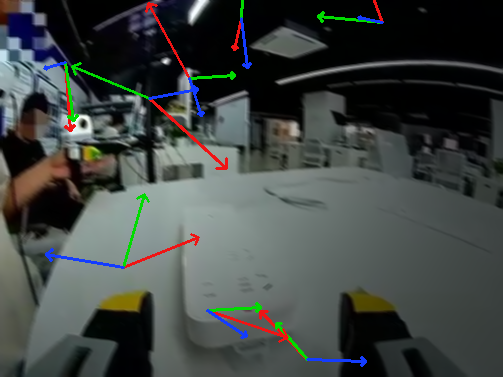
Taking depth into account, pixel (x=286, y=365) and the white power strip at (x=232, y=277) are 7.4 centimeters apart.
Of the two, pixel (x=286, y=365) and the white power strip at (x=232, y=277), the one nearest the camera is pixel (x=286, y=365).
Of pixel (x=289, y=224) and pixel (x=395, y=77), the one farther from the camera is pixel (x=395, y=77).
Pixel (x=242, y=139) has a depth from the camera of 250.1 centimeters.
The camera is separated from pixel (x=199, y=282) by 13.0 centimeters.
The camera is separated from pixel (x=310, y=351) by 11.1 centimeters.
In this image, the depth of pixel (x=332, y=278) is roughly 19.4 centimeters.
